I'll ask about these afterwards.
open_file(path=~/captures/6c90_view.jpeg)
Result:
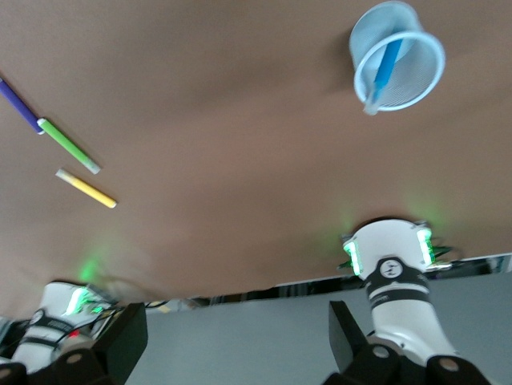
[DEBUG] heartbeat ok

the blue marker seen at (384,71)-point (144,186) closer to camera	the blue marker seen at (384,71)
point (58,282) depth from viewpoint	104 cm
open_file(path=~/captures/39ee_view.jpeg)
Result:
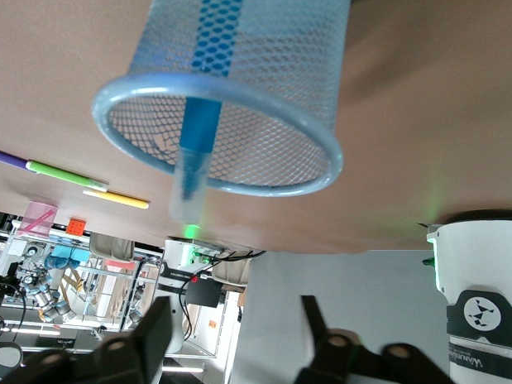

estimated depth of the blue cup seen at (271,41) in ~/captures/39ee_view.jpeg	10 cm
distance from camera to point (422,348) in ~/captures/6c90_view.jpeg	50 cm
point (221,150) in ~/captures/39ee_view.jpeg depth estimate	16 cm
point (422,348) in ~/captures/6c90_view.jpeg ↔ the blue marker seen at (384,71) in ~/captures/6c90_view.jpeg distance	44 cm
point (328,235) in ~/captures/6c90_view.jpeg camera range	74 cm
